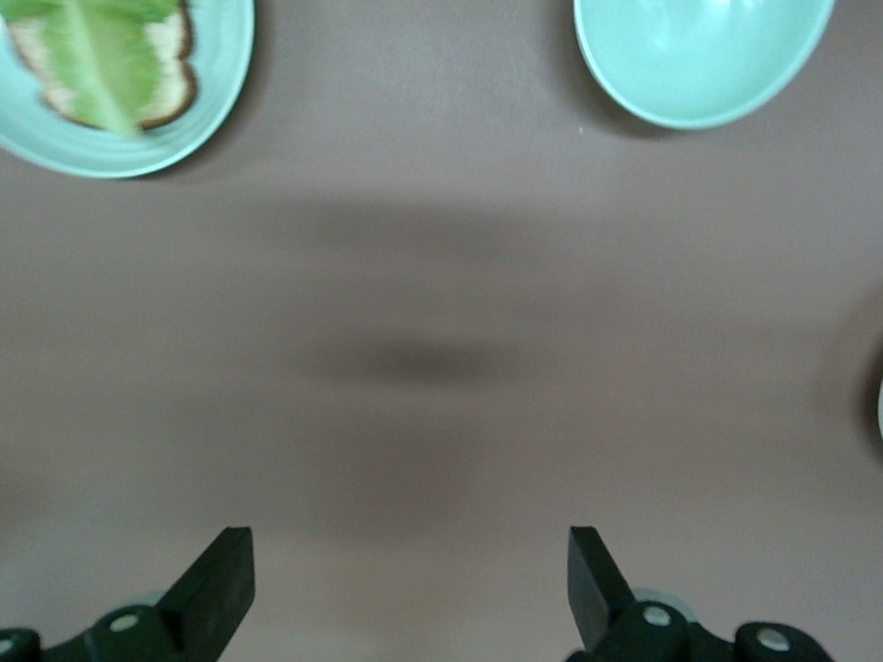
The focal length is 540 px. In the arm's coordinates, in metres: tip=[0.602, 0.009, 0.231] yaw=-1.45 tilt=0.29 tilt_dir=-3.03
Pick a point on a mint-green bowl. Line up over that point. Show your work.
Mint-green bowl: at (685, 62)
Where the gripper would land: (430, 305)
Error right in the image ≈ 0.156 m
Error up in the image ≈ 0.151 m
Image right, in the arm's axes = (cos(yaw), sin(yaw)) = (cos(-1.45), sin(-1.45)) = (0.121, -0.993)
Image up, in the arm's axes = (-sin(yaw), cos(yaw)) = (0.993, 0.121)
Move = error right · image right + error up · image up = 0.156 · (0.121, -0.993) + 0.151 · (0.993, 0.121) = (0.169, -0.137) m
New position = tip + move = (0.602, 0.009) + (0.169, -0.137) = (0.771, -0.128) m
Length of the move = √(0.169² + (-0.137)²) = 0.218 m
Lined up before moving (within 0.02 m)? 0.218 ≥ 0.02, so no
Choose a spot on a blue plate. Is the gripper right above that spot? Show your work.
Blue plate: at (35, 134)
Where the gripper would land: (430, 305)
Error right in the image ≈ -0.239 m
Error up in the image ≈ 0.119 m
Image right, in the arm's axes = (cos(yaw), sin(yaw)) = (cos(-1.45), sin(-1.45)) = (0.121, -0.993)
Image up, in the arm's axes = (-sin(yaw), cos(yaw)) = (0.993, 0.121)
Move = error right · image right + error up · image up = -0.239 · (0.121, -0.993) + 0.119 · (0.993, 0.121) = (0.089, 0.252) m
New position = tip + move = (0.602, 0.009) + (0.089, 0.252) = (0.691, 0.261) m
Length of the move = √(0.089² + 0.252²) = 0.267 m
Lined up (within 0.02 m)? 0.267 ≥ 0.02, so no
